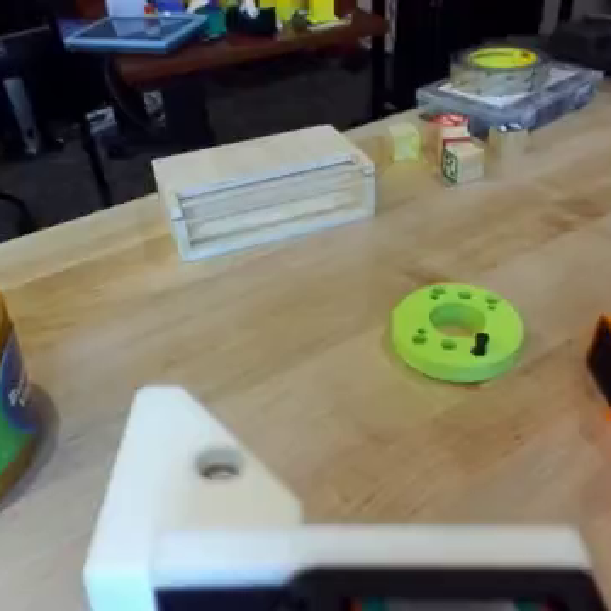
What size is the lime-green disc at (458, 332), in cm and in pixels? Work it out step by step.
Actual span ≈ 8.7 cm
Endpoints: (391, 332), (523, 332)
Apparent span = 523 − 391 = 132 px
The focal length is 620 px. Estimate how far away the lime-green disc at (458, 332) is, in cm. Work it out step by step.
Depth = focal length × actual span / apparent span = 620 × 8.7 / 132 = 40.9 cm
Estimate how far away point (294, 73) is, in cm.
370.3
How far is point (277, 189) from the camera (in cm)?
55.8
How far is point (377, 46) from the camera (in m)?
2.699
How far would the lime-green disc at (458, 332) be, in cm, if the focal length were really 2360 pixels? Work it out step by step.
Depth = focal length × actual span / apparent span = 2360 × 8.7 / 132 = 155.5 cm
